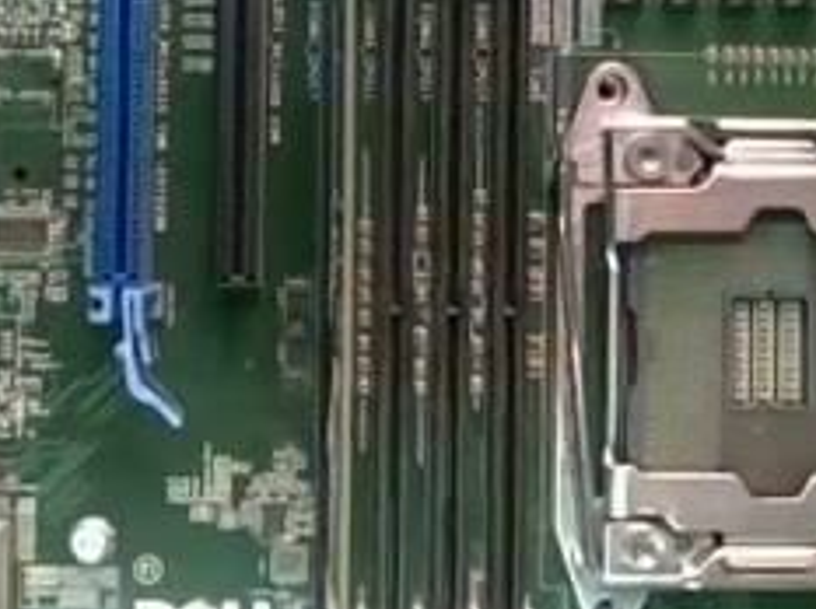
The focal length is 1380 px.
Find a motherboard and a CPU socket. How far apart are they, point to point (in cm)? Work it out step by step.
Motherboard: at (506, 127), depth ≈ 25.0 cm
CPU socket: at (772, 414), depth ≈ 24.7 cm
Offset across the image ≈ 7.0 cm
Depth offset = 25.0 - 24.7 = 0.3 cm
Total distance = √(offset across the image² + depth offset²) = √(7.0² + 0.3²) = 7.0 cm
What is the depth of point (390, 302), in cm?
24.9
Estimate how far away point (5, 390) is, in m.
0.250
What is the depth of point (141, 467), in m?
0.249
